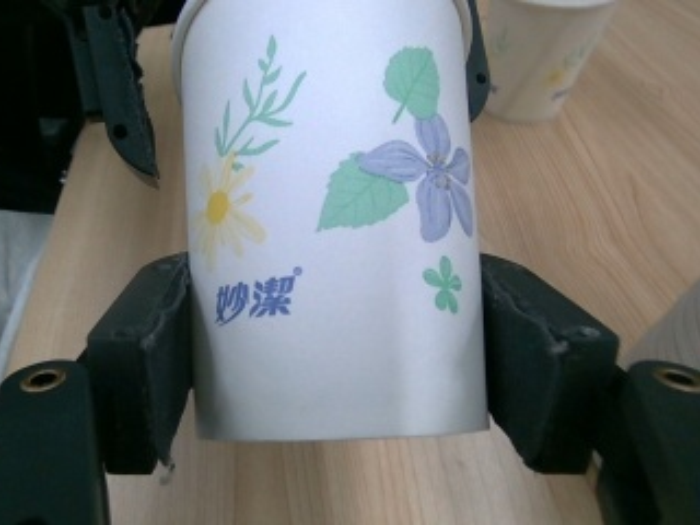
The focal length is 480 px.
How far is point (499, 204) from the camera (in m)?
0.273
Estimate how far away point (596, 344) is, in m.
0.066
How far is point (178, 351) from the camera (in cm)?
8.1
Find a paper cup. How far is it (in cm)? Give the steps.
Position in the image: (320, 82)
Edges: (189, 223), (473, 211)
Apparent span = √((473 − 189)² + (223 − 211)²) = 284 px
Actual span ≈ 5.1 cm
Distance = focal length × actual span / apparent span = 480 × 5.1 / 284 = 8.6 cm
